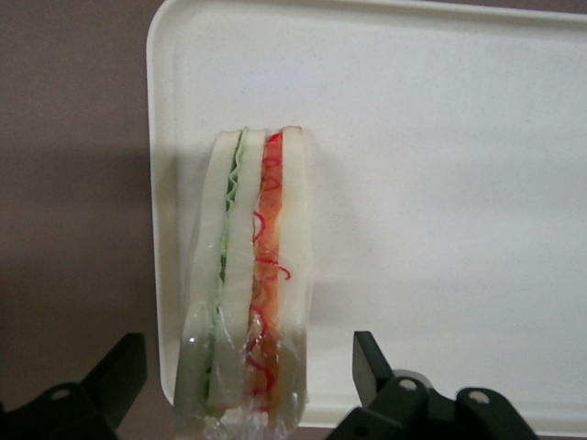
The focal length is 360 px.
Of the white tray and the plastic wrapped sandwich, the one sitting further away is the white tray.
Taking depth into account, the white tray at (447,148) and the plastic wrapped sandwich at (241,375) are 0.166 metres apart.
